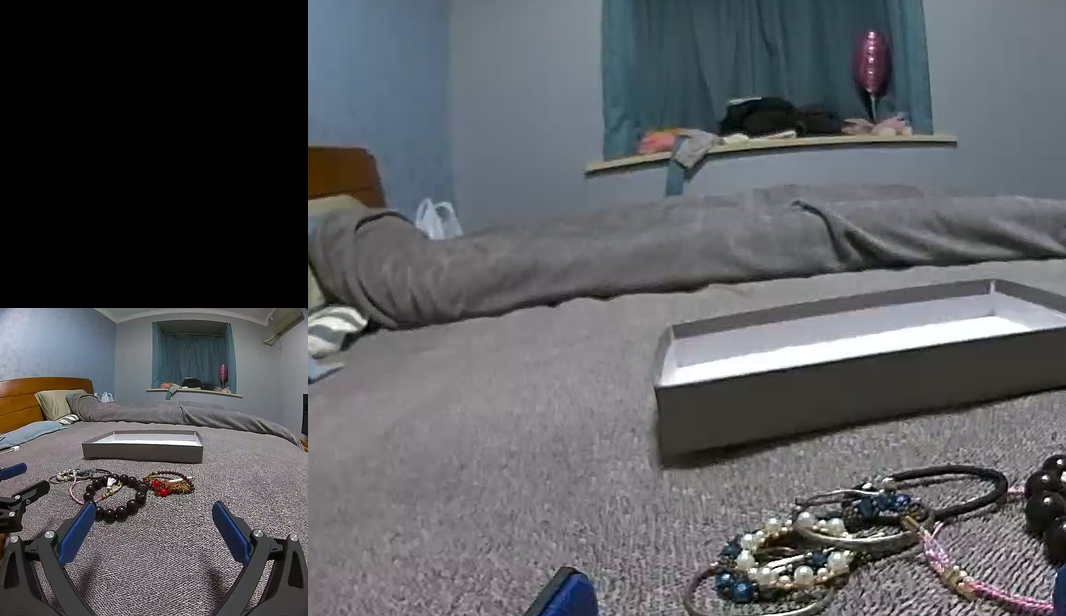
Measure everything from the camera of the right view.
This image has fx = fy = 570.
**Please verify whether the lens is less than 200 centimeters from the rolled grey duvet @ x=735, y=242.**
yes

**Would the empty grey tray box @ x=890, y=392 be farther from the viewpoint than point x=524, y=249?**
no

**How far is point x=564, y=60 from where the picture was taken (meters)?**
Close to 2.392 meters.

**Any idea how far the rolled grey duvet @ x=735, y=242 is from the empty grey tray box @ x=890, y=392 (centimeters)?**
I get 64.6 centimeters.

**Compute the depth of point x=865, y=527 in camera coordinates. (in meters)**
0.185 meters or so.

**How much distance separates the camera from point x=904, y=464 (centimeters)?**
It's roughly 22.6 centimeters from the lens.

